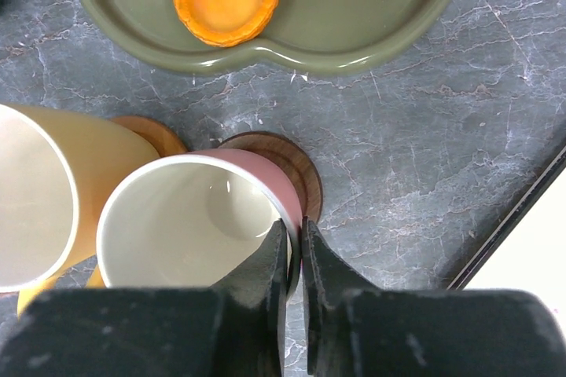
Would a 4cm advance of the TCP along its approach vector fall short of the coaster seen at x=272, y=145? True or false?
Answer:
True
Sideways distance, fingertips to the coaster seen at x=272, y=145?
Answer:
1.7cm to the left
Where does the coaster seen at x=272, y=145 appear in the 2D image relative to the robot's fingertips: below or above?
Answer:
Above
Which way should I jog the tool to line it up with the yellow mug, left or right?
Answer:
Left
